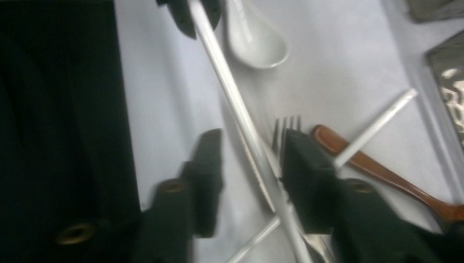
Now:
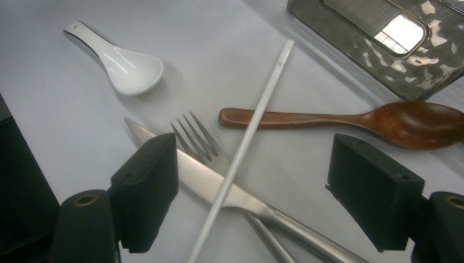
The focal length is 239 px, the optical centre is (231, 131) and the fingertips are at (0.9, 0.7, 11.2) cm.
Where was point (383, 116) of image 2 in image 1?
[460, 214]
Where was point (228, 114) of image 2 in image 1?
[322, 133]
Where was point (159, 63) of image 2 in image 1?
[285, 46]
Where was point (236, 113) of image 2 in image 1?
[331, 136]
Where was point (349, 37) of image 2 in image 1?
out of view
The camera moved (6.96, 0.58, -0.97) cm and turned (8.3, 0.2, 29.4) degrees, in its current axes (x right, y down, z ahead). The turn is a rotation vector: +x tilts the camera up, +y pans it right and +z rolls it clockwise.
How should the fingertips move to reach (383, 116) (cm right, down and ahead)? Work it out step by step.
Match in image 1: (460, 214)
Lens distortion: small
Corrected for the turn = (460, 214) rotated by (-8.3, -0.2, -29.4) degrees = (484, 124)
Parallax in x = 484 - 383 = 101 px
Pixels from centre = 484 - 231 = 253 px
Depth = (focal length × move right - pixels from centre × move ahead) / parallax = (239 × 6.96 - 253 × (-0.97)) / 101 = (1663.44 - (-245.41)) / 101 = 1908.85 / 101 = 18.9 cm
Right of the camera = (x - centre x) × depth / focal length = (383 - 231) × 18.9 / 239 = 12.0 cm
Down from the camera = (y - centre y) × depth / focal length = (116 - 131) × 18.9 / 239 = -1.2 cm
From the fingertips = (right, down, depth) - fingertips = (12.0, -1.2, 18.9) - (0.9, 0.7, 11.2) = (11.1, -1.9, 7.7) cm
If I closed now, would that point be between the fingertips? no
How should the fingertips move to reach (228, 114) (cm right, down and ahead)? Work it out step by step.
Match in image 1: (322, 133)
Lens distortion: small
Corrected for the turn = (322, 133) rotated by (-8.3, -0.2, -29.4) degrees = (319, 121)
Parallax in x = 319 - 228 = 91 px
Pixels from centre = 319 - 231 = 88 px
Depth = (focal length × move right - pixels from centre × move ahead) / parallax = (239 × 6.96 - 88 × (-0.97)) / 91 = (1663.44 - (-85.36)) / 91 = 1748.8 / 91 = 19.2 cm
Right of the camera = (x - centre x) × depth / focal length = (228 - 231) × 19.2 / 239 = -0.2 cm
Down from the camera = (y - centre y) × depth / focal length = (114 - 131) × 19.2 / 239 = -1.4 cm
From the fingertips = (right, down, depth) - fingertips = (-0.2, -1.4, 19.2) - (0.9, 0.7, 11.2) = (-1.1, -2.1, 8.0) cm
If I closed now, would that point be between the fingertips? no
